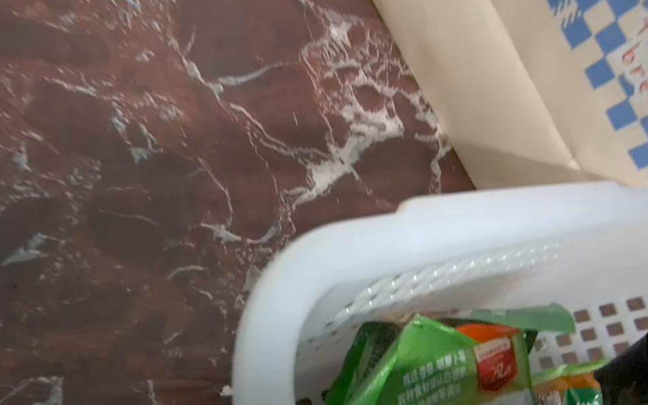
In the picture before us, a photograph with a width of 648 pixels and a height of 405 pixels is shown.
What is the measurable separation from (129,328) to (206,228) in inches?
2.13

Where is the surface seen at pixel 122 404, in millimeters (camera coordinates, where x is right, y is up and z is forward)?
(-77, -72, 166)

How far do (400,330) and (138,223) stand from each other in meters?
0.118

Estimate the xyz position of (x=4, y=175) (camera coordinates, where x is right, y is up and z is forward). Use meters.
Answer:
(-0.123, 0.009, 0.172)

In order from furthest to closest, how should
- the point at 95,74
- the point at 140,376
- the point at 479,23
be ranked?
the point at 479,23 → the point at 95,74 → the point at 140,376

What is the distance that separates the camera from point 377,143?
0.296m

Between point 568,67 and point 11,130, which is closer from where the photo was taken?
point 11,130

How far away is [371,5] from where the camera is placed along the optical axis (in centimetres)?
34.3

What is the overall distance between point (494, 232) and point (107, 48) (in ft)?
0.611

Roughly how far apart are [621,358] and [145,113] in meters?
0.238

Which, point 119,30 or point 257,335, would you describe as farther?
point 119,30

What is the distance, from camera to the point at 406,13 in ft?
1.071

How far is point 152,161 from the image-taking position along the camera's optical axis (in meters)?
0.208

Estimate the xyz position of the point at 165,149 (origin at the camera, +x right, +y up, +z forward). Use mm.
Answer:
(-75, 22, 214)

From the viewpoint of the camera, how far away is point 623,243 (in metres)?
0.242

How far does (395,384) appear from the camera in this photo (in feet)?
0.524

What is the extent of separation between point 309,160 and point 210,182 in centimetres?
6.2

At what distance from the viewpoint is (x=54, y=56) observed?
0.656ft

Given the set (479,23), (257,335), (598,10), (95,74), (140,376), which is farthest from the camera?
(479,23)

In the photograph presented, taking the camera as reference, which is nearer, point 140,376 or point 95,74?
point 140,376

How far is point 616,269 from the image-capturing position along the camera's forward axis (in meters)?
0.252

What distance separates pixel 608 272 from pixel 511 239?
13.4 centimetres

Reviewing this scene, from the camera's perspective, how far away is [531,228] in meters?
0.168
